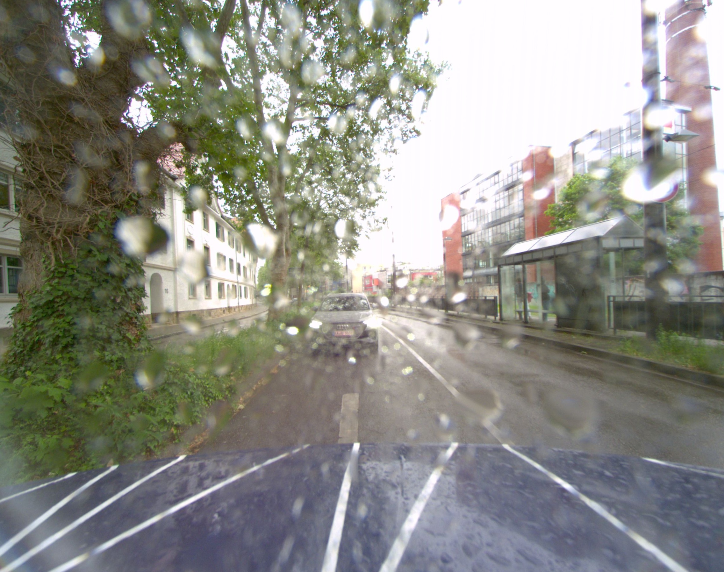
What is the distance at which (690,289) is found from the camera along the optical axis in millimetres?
13114

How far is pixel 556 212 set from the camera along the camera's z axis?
27912 mm

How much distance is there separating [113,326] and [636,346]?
9.70 metres

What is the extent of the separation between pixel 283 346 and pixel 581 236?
929cm

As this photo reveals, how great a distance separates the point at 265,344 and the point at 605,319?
895cm

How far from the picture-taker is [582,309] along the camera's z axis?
8.32 metres

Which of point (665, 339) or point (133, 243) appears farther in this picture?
point (665, 339)

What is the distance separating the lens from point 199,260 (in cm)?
2360

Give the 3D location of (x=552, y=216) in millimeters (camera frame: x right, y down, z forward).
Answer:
(18010, -6598, 28149)

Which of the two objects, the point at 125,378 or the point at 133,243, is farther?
the point at 133,243

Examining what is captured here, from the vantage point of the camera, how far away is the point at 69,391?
8.44 ft

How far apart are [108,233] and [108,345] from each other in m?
1.20

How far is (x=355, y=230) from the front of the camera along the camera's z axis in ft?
68.9

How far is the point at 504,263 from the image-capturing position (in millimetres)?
11487

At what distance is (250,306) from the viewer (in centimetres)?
4302

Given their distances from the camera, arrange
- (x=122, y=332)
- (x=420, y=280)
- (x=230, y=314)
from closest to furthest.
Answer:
(x=122, y=332) < (x=230, y=314) < (x=420, y=280)

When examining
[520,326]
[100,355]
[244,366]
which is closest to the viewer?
[100,355]

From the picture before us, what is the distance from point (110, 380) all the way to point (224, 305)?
28868mm

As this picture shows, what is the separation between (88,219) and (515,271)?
12734 mm

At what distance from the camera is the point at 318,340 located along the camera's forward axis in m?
7.09

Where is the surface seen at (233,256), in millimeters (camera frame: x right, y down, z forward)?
(-15205, -3468, 34130)

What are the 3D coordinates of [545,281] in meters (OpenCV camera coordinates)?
(6.64, -0.15, 10.67)

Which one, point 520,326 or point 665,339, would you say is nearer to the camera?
point 665,339
